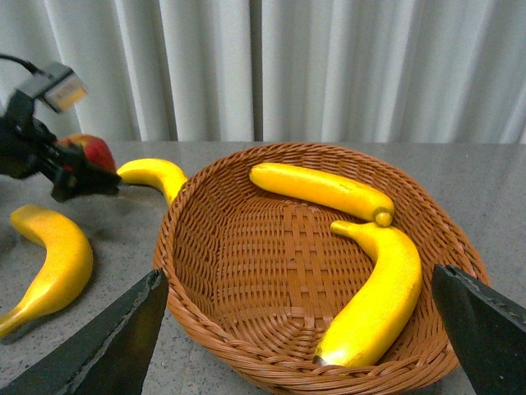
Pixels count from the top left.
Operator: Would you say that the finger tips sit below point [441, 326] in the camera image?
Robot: No.
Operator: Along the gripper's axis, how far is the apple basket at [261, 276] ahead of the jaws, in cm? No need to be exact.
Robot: 15 centimeters along the approach axis.
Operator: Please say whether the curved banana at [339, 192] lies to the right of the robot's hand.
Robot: Yes
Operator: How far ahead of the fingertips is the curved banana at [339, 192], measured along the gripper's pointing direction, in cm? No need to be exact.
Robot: Approximately 25 centimeters.
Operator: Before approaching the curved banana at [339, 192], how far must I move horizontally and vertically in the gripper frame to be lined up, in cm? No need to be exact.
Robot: The gripper should go 8 centimeters right and 11 centimeters down.
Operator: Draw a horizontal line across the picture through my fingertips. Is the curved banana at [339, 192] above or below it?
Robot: The curved banana at [339, 192] appears above the fingertips in the picture.
